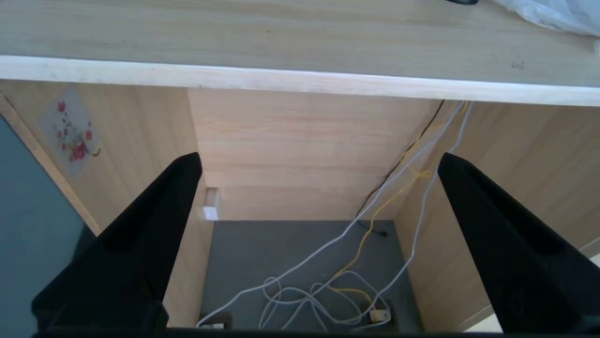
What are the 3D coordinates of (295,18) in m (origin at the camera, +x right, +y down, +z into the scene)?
(-0.006, -0.156, 0.304)

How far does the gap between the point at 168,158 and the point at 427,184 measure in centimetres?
79.6

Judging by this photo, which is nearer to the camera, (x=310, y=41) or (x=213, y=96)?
(x=310, y=41)

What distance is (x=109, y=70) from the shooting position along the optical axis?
22.8 cm

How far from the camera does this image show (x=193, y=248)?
0.916 meters

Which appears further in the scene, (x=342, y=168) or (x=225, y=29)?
(x=342, y=168)

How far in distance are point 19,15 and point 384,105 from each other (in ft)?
2.534

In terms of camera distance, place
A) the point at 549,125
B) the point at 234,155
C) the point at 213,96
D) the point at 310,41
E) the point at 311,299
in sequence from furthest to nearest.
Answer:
the point at 311,299 → the point at 234,155 → the point at 213,96 → the point at 549,125 → the point at 310,41

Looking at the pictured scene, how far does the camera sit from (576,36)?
344 mm

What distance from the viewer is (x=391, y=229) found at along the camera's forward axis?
4.176ft

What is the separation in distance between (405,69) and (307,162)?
0.771 m

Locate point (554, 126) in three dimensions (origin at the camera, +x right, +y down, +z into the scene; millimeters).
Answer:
(489, -104, 616)

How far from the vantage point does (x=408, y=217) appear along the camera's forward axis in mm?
1173

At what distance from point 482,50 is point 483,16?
98mm

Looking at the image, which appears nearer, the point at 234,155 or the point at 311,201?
the point at 234,155

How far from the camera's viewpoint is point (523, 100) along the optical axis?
26.6 centimetres

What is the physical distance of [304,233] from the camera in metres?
1.233

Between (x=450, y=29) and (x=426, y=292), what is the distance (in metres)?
0.946

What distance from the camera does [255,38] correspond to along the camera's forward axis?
26.8 centimetres

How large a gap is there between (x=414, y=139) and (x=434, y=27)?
0.687m

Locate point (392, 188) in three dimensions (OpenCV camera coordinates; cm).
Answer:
(32.4, 3.3, 114.3)

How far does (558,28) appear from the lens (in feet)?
1.147

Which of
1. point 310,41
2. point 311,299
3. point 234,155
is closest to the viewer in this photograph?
point 310,41
